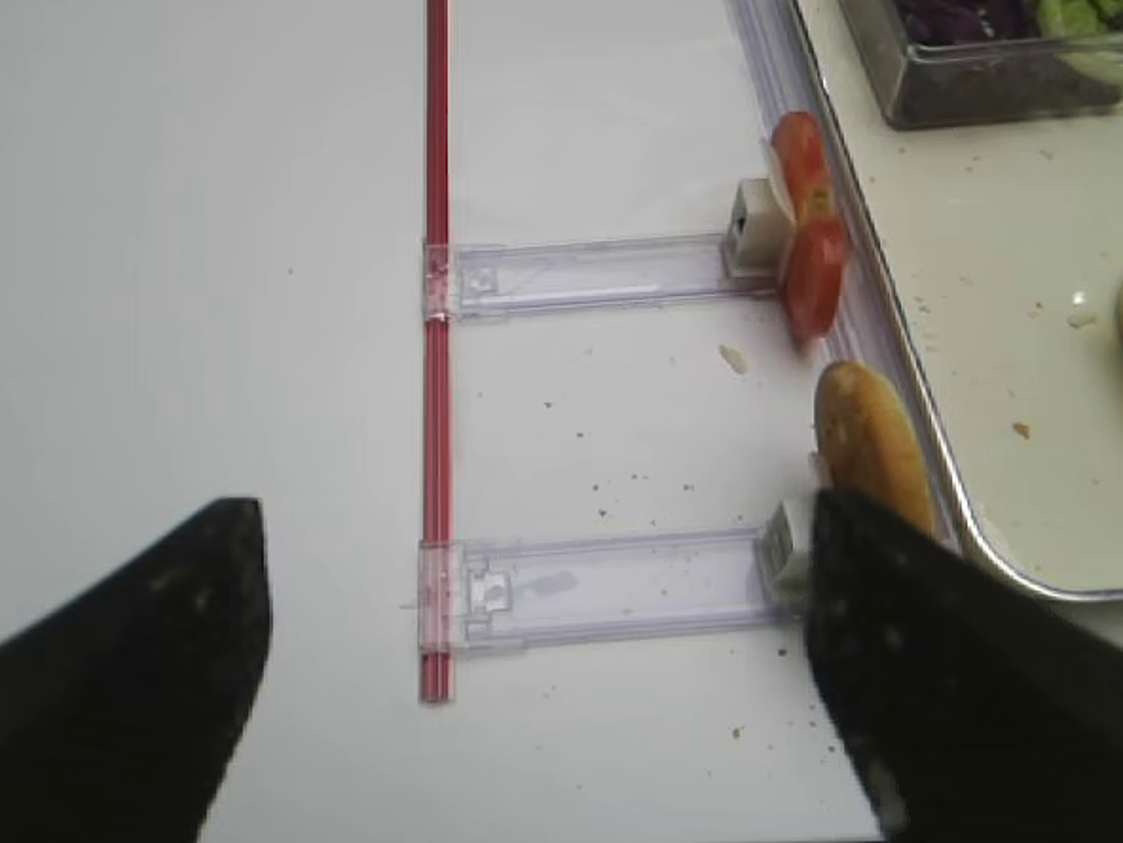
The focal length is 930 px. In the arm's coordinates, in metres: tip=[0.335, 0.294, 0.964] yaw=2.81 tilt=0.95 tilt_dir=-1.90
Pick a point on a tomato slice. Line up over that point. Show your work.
Tomato slice: pixel (816, 264)
Spot straight below the gripper: (536, 791)
Gap right in the picture ≈ 0.105 m
Gap up in the picture ≈ 0.166 m
Picture right, in the arm's axes = (cos(yaw), sin(yaw)) = (cos(2.81), sin(2.81)) = (-0.946, 0.326)
Picture up, in the arm's axes = (-sin(yaw), cos(yaw)) = (-0.326, -0.946)
Move = gap right × picture right + gap up × picture up = 0.105 × (-0.946, 0.326) + 0.166 × (-0.326, -0.946) = (-0.153, -0.123) m
Target = tip + move = (0.335, 0.294) + (-0.153, -0.123) = (0.182, 0.171) m
Length of the move = √((-0.153)² + (-0.123)²) = 0.196 m
Lined up to begin with (within 0.02 m)? 0.196 ≥ 0.02, so no
